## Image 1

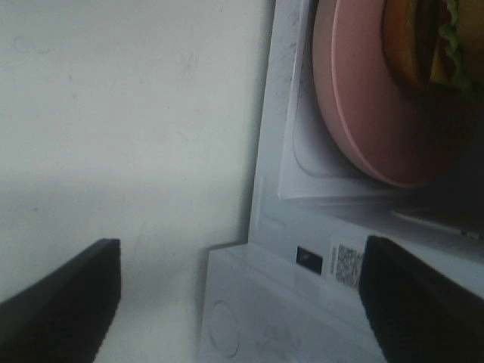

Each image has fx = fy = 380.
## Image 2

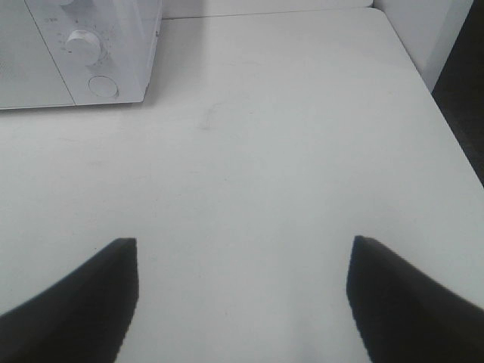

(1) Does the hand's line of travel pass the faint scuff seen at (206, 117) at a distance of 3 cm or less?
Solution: nope
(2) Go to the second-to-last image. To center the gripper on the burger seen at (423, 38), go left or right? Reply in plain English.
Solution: I'd say right.
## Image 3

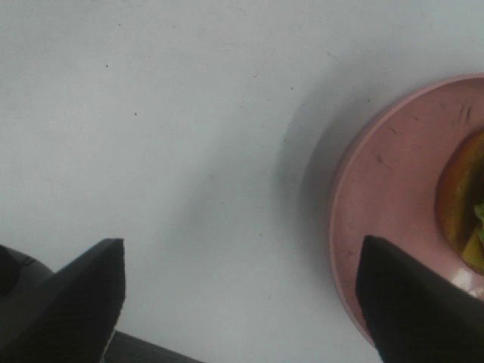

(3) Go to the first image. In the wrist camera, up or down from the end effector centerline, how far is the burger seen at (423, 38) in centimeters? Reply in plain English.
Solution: Move 6.1 cm up.
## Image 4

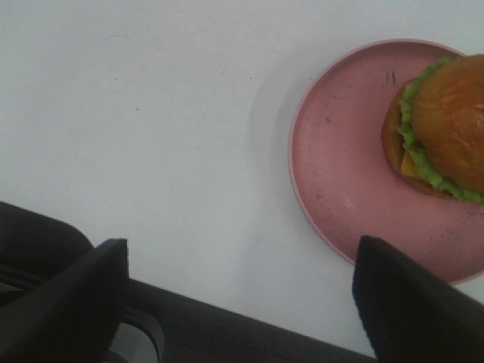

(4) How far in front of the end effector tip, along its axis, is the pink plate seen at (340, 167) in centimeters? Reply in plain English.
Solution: It's 20.0 cm.
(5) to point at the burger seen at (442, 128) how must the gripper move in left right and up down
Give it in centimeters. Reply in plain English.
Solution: 13.6 cm to the right and 0.6 cm up, roughly.
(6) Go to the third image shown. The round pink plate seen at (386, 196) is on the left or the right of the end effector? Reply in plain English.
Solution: Easy: right.
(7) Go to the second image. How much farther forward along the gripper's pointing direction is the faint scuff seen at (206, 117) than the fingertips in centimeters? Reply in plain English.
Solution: 41.3 cm or so.
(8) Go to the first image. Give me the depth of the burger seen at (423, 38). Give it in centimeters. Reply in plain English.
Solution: Estimated at 26.6 cm.
